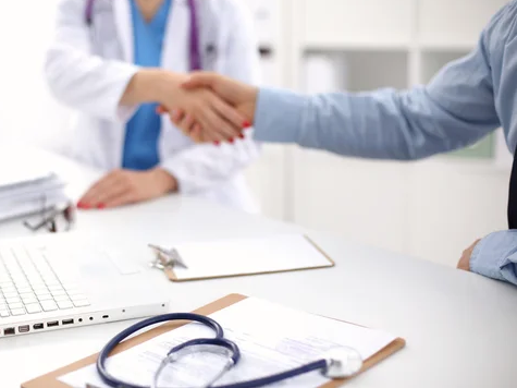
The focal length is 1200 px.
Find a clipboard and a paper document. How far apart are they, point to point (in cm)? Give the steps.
Clipboard: at (182, 263), depth ≈ 168.7 cm
Paper document: at (248, 256), depth ≈ 172.1 cm
Gap in the image plane ≈ 9.5 cm
Depth gap = 172.1 - 168.7 = 3.4 cm
Distance = sqrt(gap in the image plane^2 + depth gap^2) = sqrt(9.5^2 + 3.4^2) = 10.1 cm
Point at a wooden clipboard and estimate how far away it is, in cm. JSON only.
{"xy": [318, 247], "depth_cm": 176.2}
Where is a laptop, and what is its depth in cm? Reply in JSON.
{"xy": [25, 273], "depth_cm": 163.5}
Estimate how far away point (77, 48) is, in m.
2.382
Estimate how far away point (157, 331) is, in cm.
144.4
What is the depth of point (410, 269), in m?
1.661
